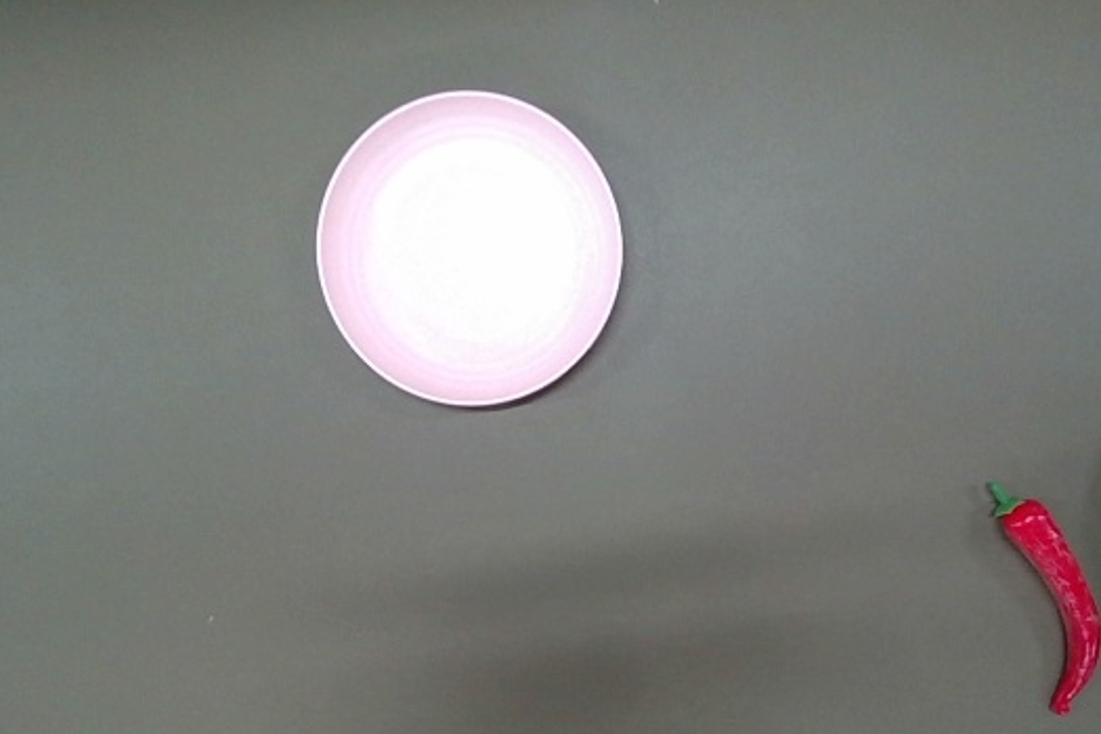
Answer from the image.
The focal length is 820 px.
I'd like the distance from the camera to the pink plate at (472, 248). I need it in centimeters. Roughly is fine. 54 cm
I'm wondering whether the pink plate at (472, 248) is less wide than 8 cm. no
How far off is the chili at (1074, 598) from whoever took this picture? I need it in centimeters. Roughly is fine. 54 cm
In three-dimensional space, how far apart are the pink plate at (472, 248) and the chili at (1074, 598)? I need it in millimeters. 466 mm
